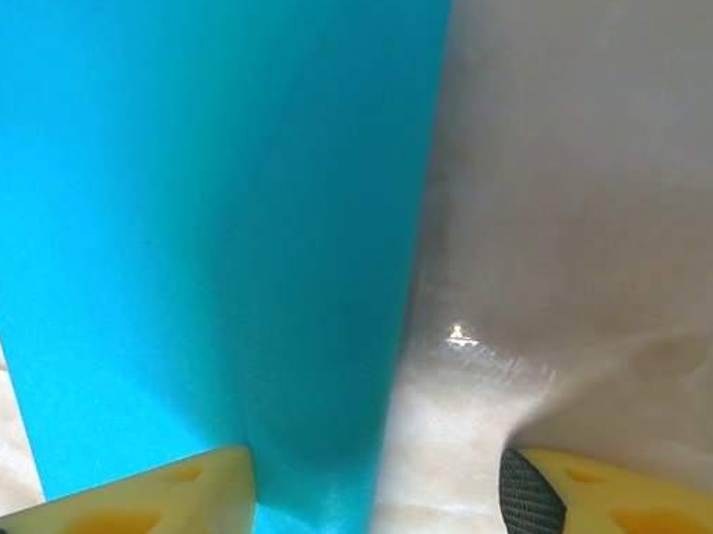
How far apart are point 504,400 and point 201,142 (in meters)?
0.061

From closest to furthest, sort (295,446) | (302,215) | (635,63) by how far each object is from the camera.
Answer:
(635,63) → (302,215) → (295,446)

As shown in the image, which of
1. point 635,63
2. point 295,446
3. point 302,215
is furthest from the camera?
point 295,446

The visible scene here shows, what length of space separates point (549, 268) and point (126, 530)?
0.065 meters

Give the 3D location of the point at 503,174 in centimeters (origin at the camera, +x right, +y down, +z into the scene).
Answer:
(1.9, -1.2, 7.0)

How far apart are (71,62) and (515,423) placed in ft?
0.289

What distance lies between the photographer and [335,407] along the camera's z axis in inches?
3.76

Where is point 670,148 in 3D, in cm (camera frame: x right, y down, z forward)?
(3.7, -1.4, 6.2)

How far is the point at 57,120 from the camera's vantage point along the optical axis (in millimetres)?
89

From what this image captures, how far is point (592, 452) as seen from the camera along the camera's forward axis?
0.084 meters

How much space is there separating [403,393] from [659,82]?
0.192 ft

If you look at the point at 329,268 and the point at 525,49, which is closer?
the point at 525,49

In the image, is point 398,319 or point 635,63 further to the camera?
point 398,319

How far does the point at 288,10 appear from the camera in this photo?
0.069 m

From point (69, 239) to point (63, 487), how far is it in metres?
0.075

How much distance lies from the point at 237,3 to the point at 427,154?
0.102 feet

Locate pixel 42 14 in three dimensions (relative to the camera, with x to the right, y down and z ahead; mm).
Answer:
(-46, -37, 82)

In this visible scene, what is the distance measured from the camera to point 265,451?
0.348 feet

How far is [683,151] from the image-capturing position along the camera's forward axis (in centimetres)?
6.2

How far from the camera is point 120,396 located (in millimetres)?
115

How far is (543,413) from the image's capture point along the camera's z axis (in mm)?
84

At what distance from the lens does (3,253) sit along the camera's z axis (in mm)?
109

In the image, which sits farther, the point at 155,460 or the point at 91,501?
the point at 155,460
